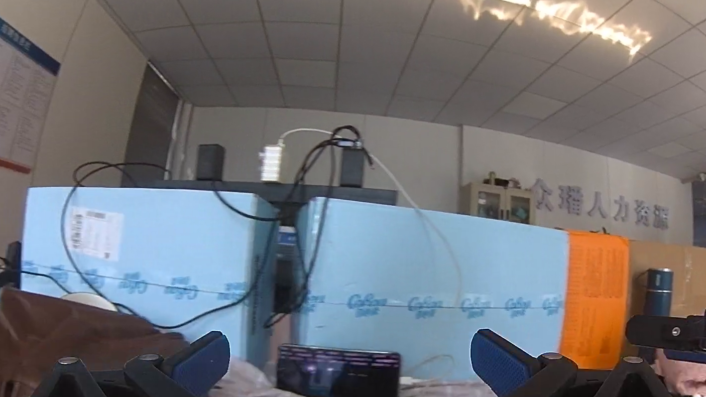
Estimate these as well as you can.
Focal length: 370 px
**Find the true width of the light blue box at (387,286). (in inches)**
Roughly 9.5 in.

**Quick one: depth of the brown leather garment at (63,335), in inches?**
Approximately 12.7 in.

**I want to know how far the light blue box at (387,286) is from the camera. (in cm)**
It's roughly 50.4 cm from the lens.

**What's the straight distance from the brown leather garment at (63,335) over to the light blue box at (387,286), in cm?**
approx 42.2 cm

